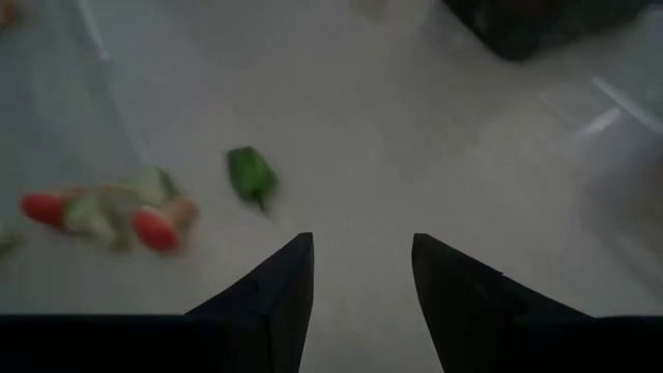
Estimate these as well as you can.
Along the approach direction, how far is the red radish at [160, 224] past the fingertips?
0.076 meters.
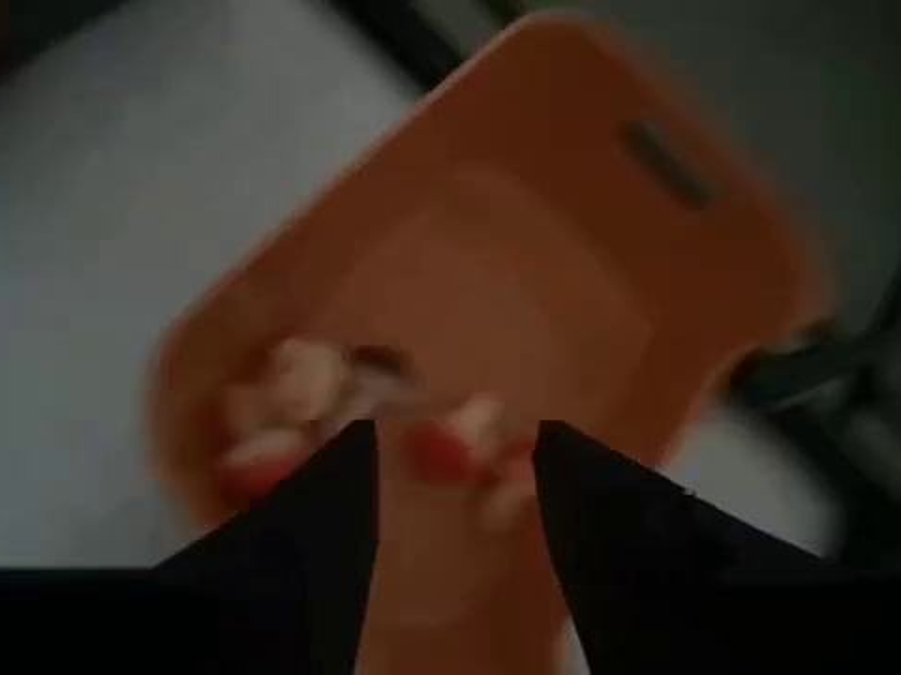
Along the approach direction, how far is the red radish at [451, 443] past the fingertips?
0.094 meters.
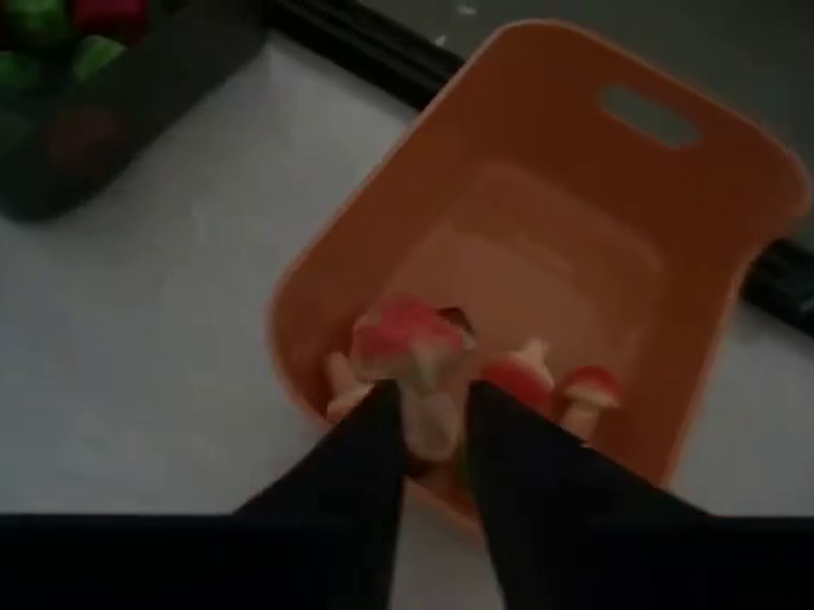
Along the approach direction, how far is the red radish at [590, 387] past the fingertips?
0.103 meters.
